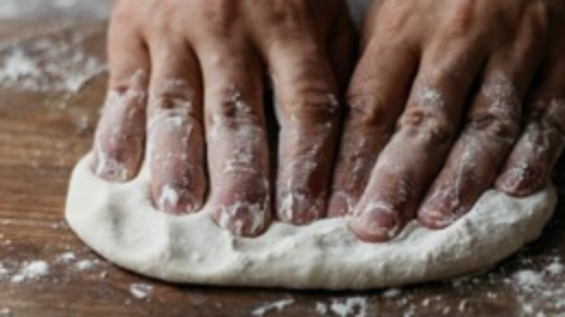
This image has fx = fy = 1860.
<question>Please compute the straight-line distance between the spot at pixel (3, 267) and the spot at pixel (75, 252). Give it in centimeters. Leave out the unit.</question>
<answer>3.8</answer>
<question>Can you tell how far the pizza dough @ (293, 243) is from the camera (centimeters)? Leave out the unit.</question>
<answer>94.5</answer>
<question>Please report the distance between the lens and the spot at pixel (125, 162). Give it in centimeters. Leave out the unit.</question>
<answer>100.6</answer>
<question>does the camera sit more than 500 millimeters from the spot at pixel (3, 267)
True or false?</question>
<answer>true</answer>
